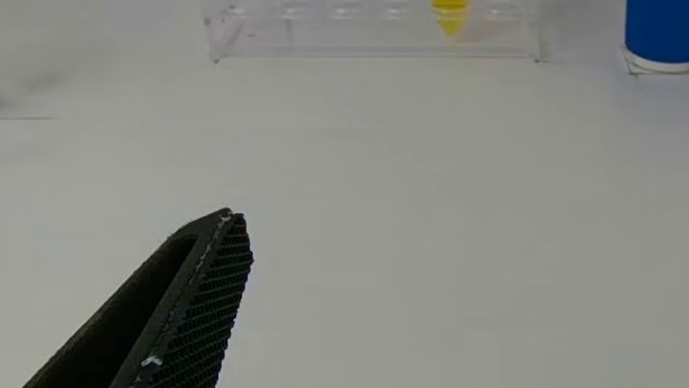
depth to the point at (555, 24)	0.570 m
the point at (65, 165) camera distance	0.443 m
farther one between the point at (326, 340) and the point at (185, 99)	The point at (185, 99)
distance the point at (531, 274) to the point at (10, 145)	0.319 m
